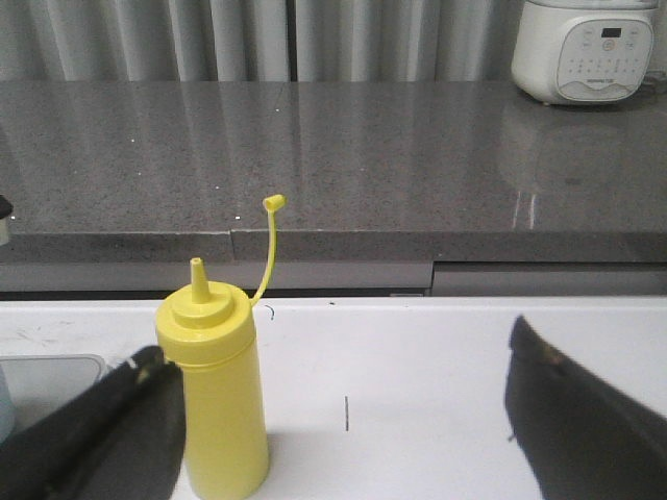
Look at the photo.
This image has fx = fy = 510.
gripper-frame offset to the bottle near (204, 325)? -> 8.1cm to the left, 8.8cm down and 17.5cm forward.
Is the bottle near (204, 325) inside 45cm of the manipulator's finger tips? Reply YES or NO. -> YES.
